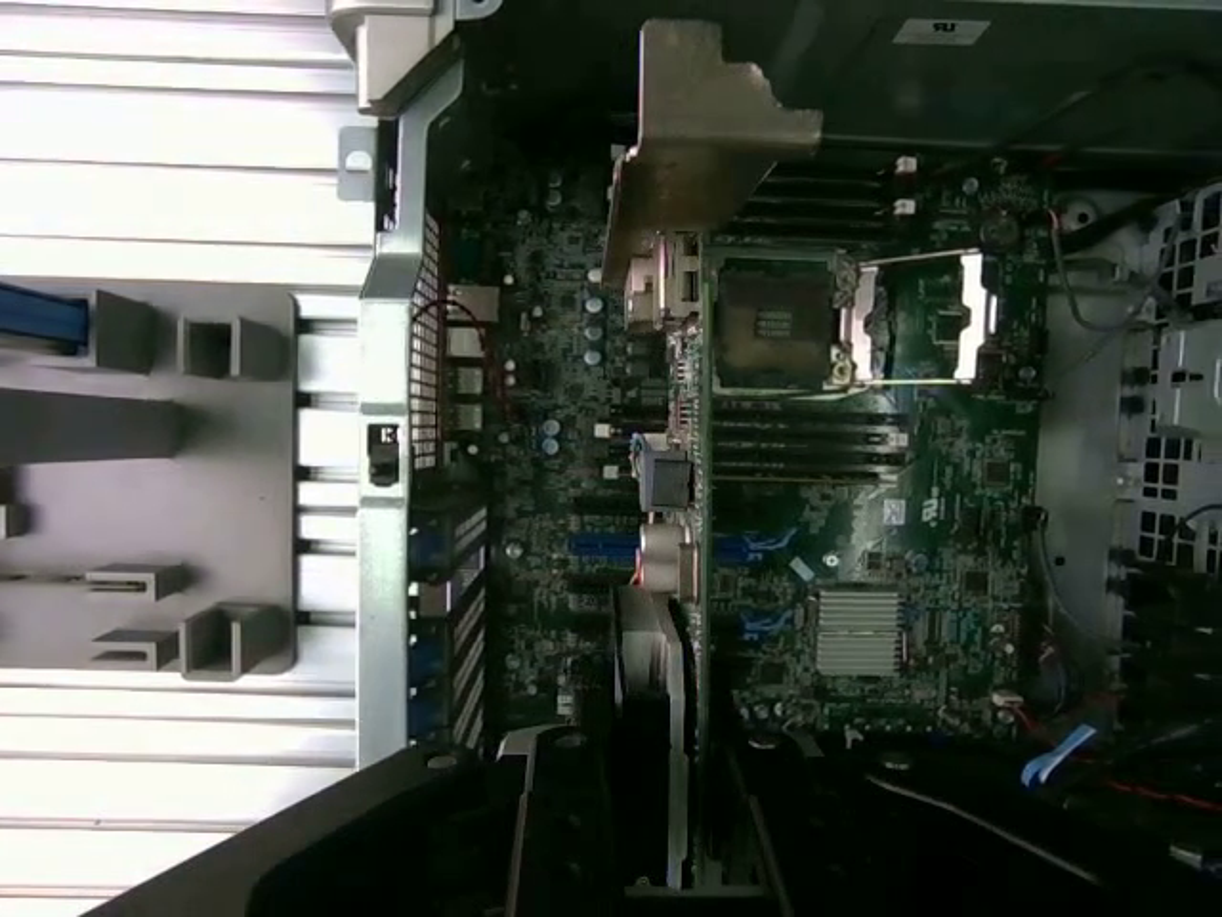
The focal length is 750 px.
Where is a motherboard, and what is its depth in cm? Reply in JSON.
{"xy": [863, 482], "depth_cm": 38.6}
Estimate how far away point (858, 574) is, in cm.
39.6
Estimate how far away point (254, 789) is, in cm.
41.6
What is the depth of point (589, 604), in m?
0.39
